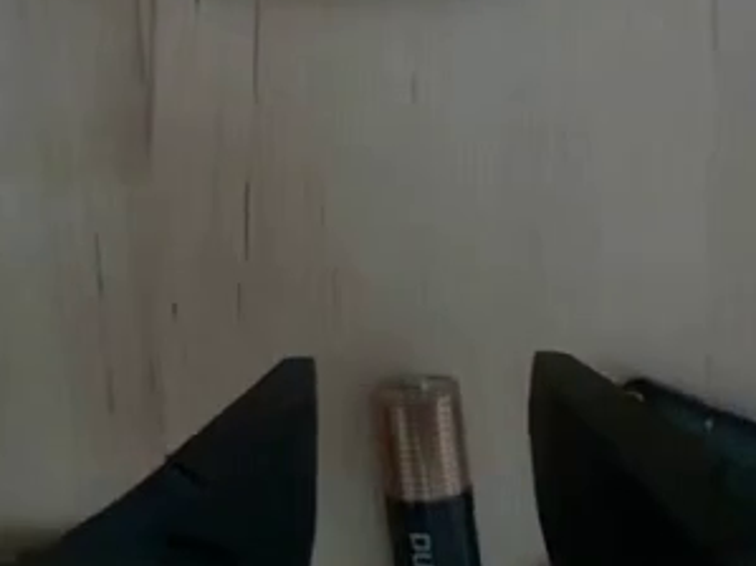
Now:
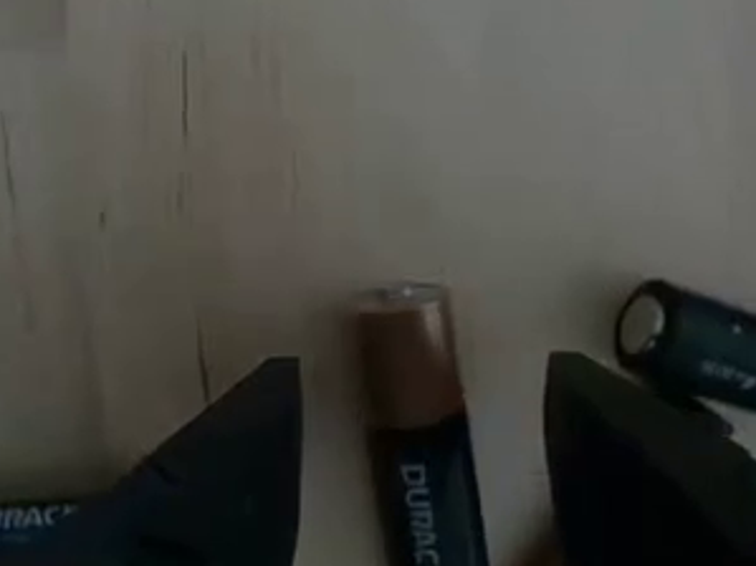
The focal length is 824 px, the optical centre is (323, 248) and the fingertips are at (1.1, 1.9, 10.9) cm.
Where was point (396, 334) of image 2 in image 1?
[413, 419]
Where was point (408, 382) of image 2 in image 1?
[421, 462]
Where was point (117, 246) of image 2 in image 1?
[185, 339]
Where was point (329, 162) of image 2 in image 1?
[364, 272]
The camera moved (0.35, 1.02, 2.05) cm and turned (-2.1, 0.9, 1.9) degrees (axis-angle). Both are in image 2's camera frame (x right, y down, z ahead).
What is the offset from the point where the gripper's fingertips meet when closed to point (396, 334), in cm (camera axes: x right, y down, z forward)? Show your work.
Match in image 1: (413, 419)
Lens distortion: small
Corrected for the turn = (413, 419) rotated by (2.1, -0.9, -1.9) degrees = (404, 385)
Shift in y = 385 - 334 = 51 px
Pixels from centre = 385 - 248 = 137 px
Depth = (focal length * move down - pixels from centre * move ahead) / shift = (824 * 1.02 - 137 * 2.05) / 51 = (840.48 - 280.85) / 51 = 559.63 / 51 = 11.0 cm
Right of the camera = (x - centre x) * depth / focal length = (396 - 323) * 11.0 / 824 = 1.0 cm
Down from the camera = (y - centre y) * depth / focal length = (334 - 248) * 11.0 / 824 = 1.1 cm
From the fingertips = (right, down, depth) - fingertips = (1.0, 1.1, 11.0) - (1.1, 1.9, 10.9) = (-0.1, -0.8, 0.1) cm
Between the fingers? yes
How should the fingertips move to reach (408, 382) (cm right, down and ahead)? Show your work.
Match in image 1: (421, 462)
Lens distortion: small
Corrected for the turn = (421, 462) rotated by (2.1, -0.9, -1.9) degrees = (414, 427)
Shift in y = 427 - 382 = 45 px
Pixels from centre = 427 - 248 = 179 px
Depth = (focal length * move down - pixels from centre * move ahead) / shift = (824 * 1.02 - 179 * 2.05) / 45 = (840.48 - 366.95) / 45 = 473.53 / 45 = 10.5 cm
Right of the camera = (x - centre x) * depth / focal length = (408 - 323) * 10.5 / 824 = 1.1 cm
Down from the camera = (y - centre y) * depth / focal length = (382 - 248) * 10.5 / 824 = 1.7 cm
From the fingertips = (right, down, depth) - fingertips = (1.1, 1.7, 10.5) - (1.1, 1.9, 10.9) = (0.0, -0.2, -0.4) cm
Between the fingers? yes
